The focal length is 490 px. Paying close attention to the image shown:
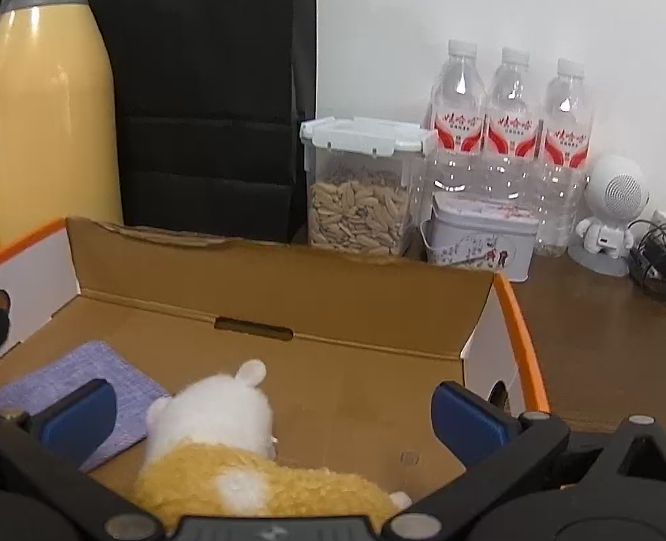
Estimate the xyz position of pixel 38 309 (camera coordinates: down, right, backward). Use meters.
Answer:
(0.029, -0.217, -0.312)

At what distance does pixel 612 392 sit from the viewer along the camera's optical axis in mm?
304

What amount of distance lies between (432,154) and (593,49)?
0.246 meters

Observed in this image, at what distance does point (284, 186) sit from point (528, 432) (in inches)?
16.39

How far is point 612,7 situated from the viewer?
44.0 cm

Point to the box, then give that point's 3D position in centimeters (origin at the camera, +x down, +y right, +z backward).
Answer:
(275, 295), at (1.7, -3.9, -33.1)

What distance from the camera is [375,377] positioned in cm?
30.6

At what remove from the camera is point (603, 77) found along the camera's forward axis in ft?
1.568

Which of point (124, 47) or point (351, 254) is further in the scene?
point (124, 47)

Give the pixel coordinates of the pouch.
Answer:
(66, 380)

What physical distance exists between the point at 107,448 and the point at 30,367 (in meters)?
0.103

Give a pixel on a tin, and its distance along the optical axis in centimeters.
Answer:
(481,243), 44.7 centimeters

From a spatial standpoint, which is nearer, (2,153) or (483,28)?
(2,153)

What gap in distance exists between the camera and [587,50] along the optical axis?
46.9cm

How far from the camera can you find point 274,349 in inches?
12.84

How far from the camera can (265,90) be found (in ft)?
1.441

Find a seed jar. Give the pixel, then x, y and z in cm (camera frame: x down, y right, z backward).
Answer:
(360, 190), at (-7.3, 2.6, -44.7)

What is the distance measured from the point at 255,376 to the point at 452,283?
0.474 feet

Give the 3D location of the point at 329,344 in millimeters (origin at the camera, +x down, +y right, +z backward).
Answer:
(52, -2, -335)

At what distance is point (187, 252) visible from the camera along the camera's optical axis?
32.9cm

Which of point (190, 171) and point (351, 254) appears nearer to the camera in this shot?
point (351, 254)
